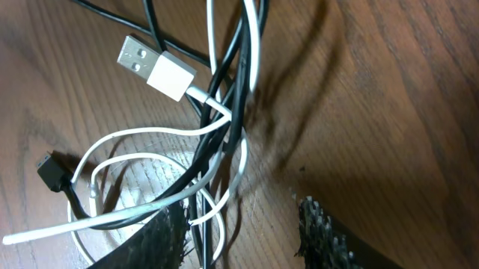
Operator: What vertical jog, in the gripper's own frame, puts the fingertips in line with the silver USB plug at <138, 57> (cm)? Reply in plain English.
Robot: The gripper's vertical error to the silver USB plug at <138, 57>, expressed in its own frame, is 5.9 centimetres up.
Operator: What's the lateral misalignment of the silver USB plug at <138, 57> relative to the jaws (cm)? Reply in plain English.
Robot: The sideways correction needed to align the end effector with the silver USB plug at <138, 57> is 3.8 centimetres left.
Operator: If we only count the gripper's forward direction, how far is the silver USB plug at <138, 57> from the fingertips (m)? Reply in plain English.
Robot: The forward distance from the fingertips along the gripper's pointing direction to the silver USB plug at <138, 57> is 0.024 metres.
